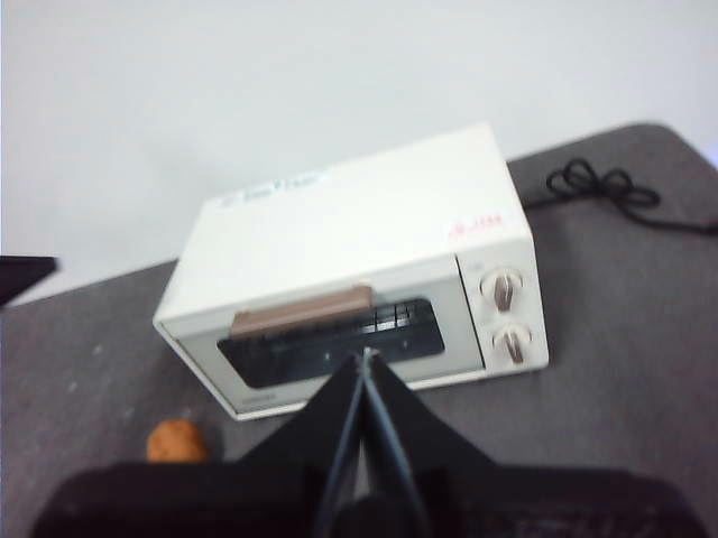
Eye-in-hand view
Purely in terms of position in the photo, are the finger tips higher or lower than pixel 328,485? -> higher
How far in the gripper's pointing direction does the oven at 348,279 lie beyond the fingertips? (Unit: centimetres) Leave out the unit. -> 29.5
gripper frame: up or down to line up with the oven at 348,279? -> down
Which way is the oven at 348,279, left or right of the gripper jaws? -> left
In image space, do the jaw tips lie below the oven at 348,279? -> yes
